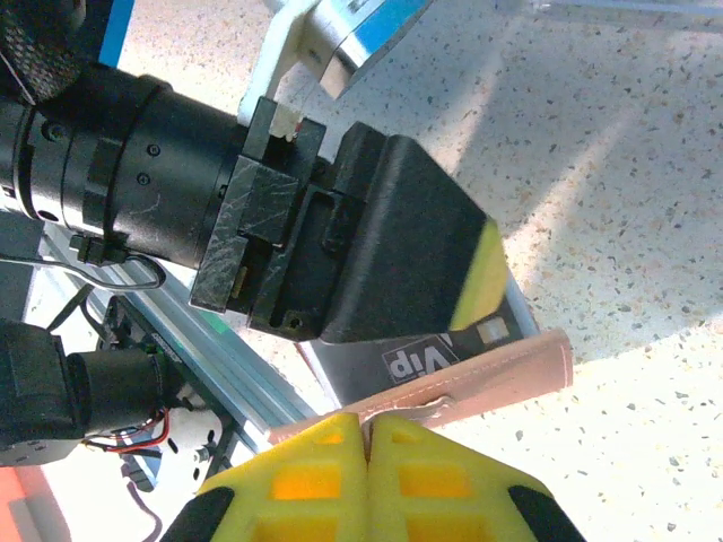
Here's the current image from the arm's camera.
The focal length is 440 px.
The spot at (224,232) or the rail at (171,328): which one is nearer the camera?
(A) the rail at (171,328) (B) the spot at (224,232)
Answer: B
is the spot at (434,151) further away than 40 cm from cam
(A) Yes (B) No
Answer: B
Can you estimate how far the spot at (576,246) is from the rail at (171,328)?
(A) 81 cm (B) 20 cm (C) 51 cm (D) 32 cm
Answer: D
What's the 3D distance the spot at (461,230) to the spot at (389,210)?
(A) 4 cm (B) 2 cm
Answer: B
Which of these two is further from the camera: the spot at (461,230), the spot at (613,314)?
(A) the spot at (461,230) (B) the spot at (613,314)
Answer: B
In terms of distance from the camera, does the spot at (389,210) exceed the spot at (576,246)?
(A) Yes (B) No
Answer: B
